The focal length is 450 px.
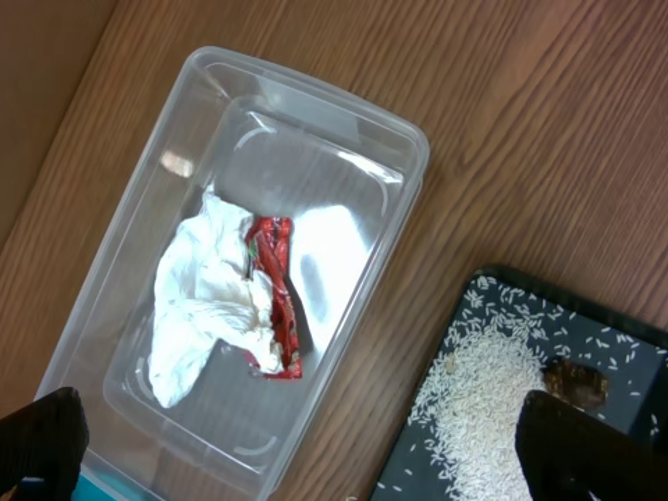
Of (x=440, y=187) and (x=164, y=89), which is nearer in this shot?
(x=440, y=187)

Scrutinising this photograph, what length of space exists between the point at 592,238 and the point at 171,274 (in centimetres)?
34.7

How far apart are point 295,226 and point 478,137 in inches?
6.72

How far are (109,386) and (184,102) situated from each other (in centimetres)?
27.4

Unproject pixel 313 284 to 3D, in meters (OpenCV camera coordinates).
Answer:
(-0.018, 0.030, 0.397)

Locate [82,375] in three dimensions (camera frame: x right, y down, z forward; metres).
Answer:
(-0.225, 0.112, 0.387)

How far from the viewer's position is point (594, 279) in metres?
0.368

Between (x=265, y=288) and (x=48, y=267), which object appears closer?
(x=265, y=288)

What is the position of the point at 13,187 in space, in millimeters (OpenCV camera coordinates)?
(-321, -64, 426)

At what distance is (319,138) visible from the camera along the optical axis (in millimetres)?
396

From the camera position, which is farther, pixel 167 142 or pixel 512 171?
pixel 512 171

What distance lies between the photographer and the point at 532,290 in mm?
368

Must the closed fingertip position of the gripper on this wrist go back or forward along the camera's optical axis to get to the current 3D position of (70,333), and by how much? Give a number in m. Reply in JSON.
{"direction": "forward", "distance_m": 0.223}

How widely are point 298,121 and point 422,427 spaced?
27.8 centimetres

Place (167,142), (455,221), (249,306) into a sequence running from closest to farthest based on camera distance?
1. (167,142)
2. (249,306)
3. (455,221)

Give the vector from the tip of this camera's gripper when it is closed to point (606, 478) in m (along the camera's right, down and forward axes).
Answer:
(0.049, 0.000, -0.023)

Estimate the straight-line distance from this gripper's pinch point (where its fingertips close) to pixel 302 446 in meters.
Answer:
0.330

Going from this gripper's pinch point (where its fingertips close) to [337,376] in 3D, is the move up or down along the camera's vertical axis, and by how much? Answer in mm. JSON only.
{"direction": "down", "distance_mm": 75}

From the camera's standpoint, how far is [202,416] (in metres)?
0.406

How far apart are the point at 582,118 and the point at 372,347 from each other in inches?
9.89

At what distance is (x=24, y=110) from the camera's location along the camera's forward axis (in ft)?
1.311

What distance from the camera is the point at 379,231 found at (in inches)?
15.42

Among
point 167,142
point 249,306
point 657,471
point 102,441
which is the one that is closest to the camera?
point 657,471

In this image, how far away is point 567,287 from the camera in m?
0.370

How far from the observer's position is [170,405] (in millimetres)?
385

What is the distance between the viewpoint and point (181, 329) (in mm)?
380

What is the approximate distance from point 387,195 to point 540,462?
315 millimetres
